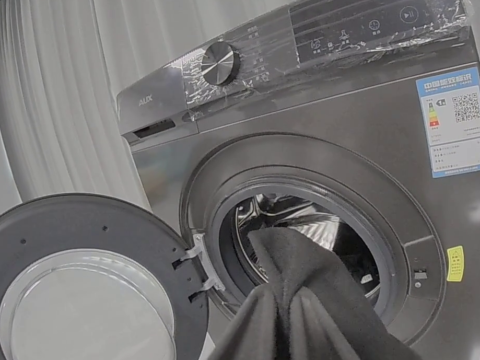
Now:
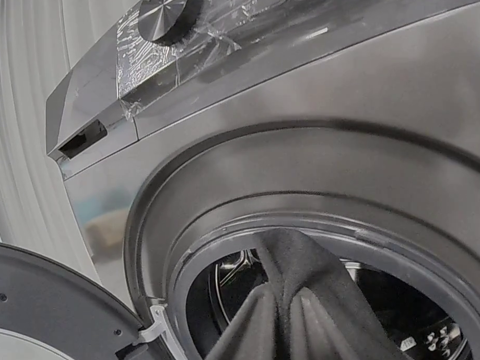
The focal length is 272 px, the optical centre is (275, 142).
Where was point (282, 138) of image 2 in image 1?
[279, 139]
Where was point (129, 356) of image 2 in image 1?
[179, 266]
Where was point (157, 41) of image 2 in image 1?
[216, 84]
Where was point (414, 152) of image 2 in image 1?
[339, 152]
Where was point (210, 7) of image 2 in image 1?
[244, 69]
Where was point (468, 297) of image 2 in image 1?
[373, 232]
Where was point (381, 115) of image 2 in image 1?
[323, 134]
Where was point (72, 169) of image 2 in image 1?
[144, 145]
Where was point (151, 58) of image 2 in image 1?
[208, 90]
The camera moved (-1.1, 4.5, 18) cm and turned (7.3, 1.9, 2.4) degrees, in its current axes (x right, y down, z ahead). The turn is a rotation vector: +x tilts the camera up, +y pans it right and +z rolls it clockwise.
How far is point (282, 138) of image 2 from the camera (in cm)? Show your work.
Same point in image 1: (279, 139)
Lens distortion: small
Corrected for the turn = (279, 139) rotated by (-7.3, -1.9, -2.4) degrees = (271, 174)
Shift in y = 174 - 138 = 36 px
Pixels from centre = 174 - 142 = 32 px
Depth = (focal length × move down - pixels from centre × move ahead) / shift = (272 × 4.5 - 32 × 18) / 36 = (1224 - 576) / 36 = 648 / 36 = 18.0 cm
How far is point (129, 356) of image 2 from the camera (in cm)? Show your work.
Same point in image 1: (179, 266)
Lens distortion: too large to triangulate
Depth ≈ 23.7 cm
